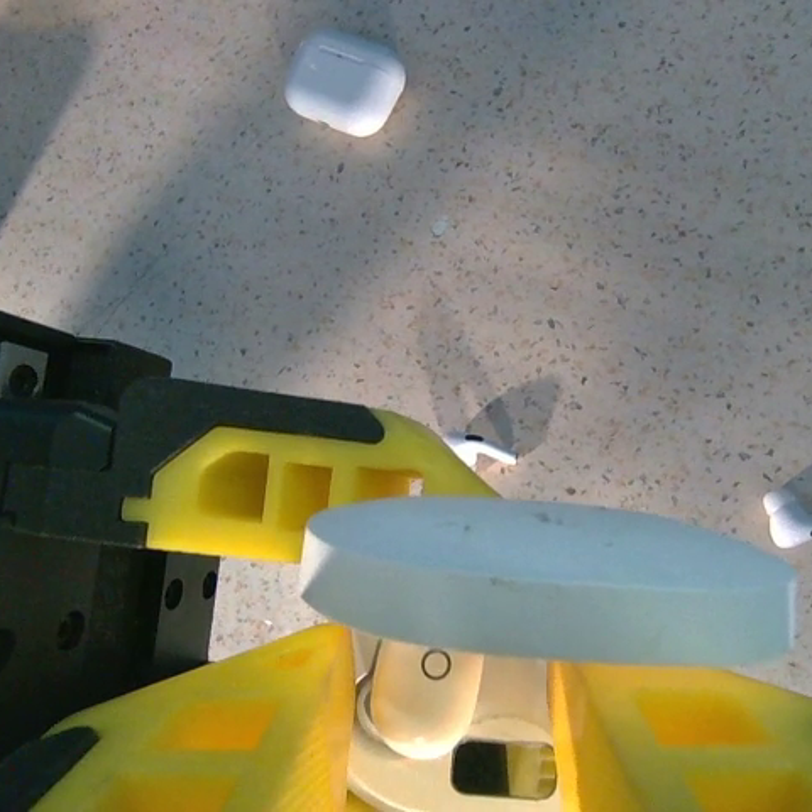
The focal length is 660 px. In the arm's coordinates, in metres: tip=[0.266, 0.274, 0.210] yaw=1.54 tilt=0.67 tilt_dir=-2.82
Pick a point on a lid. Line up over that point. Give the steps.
Lid: at (550, 586)
Where the gripper would land: (453, 656)
Offset right in the image ≈ 0.018 m
Offset up in the image ≈ 0.013 m
Image right, in the arm's axes = (cos(yaw), sin(yaw)) = (cos(1.54), sin(1.54)) = (0.031, 1.000)
Image up, in the arm's axes = (-sin(yaw), cos(yaw)) = (-1.000, 0.031)
Move = offset right * image right + offset up * image up = 0.018 * (0.031, 1.000) + 0.013 * (-1.000, 0.031) = (-0.012, 0.018) m
Goal = tip + move = (0.266, 0.274) + (-0.012, 0.018) = (0.254, 0.292) m
Length of the move = sqrt((-0.012)^2 + 0.018^2) = 0.022 m
Lined up to begin with (within 0.02 m)? 0.022 >= 0.02, so no
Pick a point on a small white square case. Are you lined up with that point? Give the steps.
Small white square case: at (347, 82)
Where the gripper would land: (453, 656)
Offset right in the image ≈ -0.095 m
Offset up in the image ≈ 0.228 m
Image right, in the arm's axes = (cos(yaw), sin(yaw)) = (cos(1.54), sin(1.54)) = (0.031, 1.000)
Image up, in the arm's axes = (-sin(yaw), cos(yaw)) = (-1.000, 0.031)
Move = offset right * image right + offset up * image up = -0.095 * (0.031, 1.000) + 0.228 * (-1.000, 0.031) = (-0.231, -0.088) m
Goal = tip + move = (0.266, 0.274) + (-0.231, -0.088) = (0.035, 0.186) m
Length of the move = sqrt((-0.231)^2 + (-0.088)^2) = 0.247 m
Lined up (within 0.02 m)? 0.247 >= 0.02, so no
